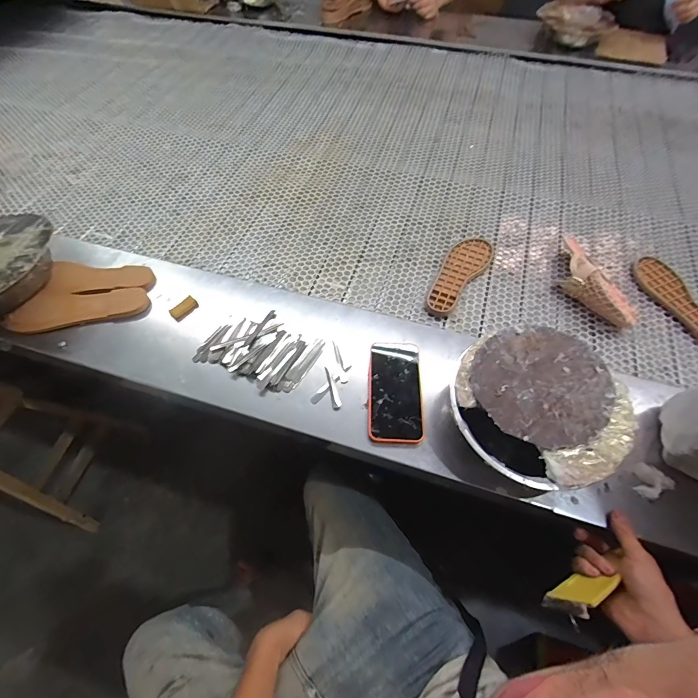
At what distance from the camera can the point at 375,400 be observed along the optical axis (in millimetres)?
530

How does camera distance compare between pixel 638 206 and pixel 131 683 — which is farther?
pixel 638 206

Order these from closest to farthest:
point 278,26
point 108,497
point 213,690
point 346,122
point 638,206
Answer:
point 213,690
point 638,206
point 346,122
point 108,497
point 278,26

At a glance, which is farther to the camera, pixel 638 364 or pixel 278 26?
pixel 278 26

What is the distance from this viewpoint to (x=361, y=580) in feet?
1.732

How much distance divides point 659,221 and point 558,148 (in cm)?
30.7

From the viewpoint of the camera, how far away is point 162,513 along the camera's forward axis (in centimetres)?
111.7

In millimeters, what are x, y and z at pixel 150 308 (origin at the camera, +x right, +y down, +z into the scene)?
(-355, -73, 631)

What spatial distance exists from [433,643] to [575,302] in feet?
1.991

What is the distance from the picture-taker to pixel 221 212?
798 mm

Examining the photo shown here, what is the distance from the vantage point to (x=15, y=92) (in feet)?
3.374

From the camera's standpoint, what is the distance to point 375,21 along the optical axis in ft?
4.161

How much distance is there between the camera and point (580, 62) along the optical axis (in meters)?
1.055

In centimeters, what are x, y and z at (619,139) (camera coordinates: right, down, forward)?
(69.3, -53.5, 90.4)

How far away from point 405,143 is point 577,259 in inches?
20.66

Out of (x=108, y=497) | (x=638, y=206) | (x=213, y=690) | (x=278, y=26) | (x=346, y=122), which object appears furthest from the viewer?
(x=278, y=26)

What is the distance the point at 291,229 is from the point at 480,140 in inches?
22.32

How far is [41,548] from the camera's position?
1199 millimetres

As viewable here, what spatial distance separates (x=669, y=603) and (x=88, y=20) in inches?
86.75

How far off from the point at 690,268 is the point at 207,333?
94.0cm

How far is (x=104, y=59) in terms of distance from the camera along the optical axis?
3.815 ft

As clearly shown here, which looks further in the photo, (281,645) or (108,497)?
(108,497)

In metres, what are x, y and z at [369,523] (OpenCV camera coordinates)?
(0.035, 0.298, 0.602)
